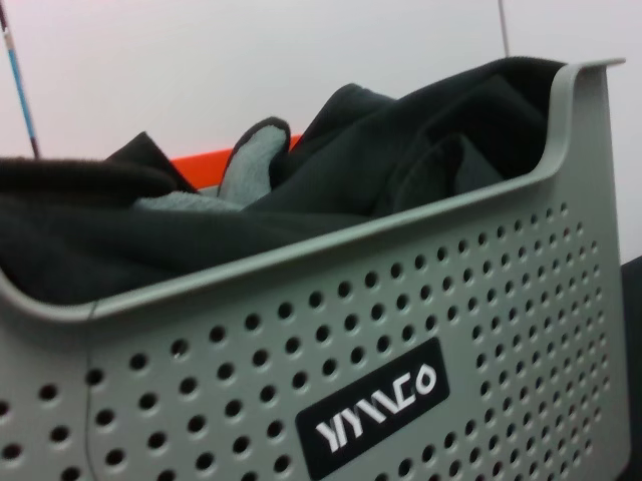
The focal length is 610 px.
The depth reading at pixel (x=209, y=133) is 45 centimetres.
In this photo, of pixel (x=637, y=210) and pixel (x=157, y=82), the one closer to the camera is pixel (x=157, y=82).
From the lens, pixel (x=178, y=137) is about 45 centimetres away.
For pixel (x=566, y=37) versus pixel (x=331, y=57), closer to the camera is pixel (x=331, y=57).
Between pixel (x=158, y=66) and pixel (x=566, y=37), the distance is 36 centimetres.
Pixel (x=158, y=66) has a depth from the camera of 44 centimetres.
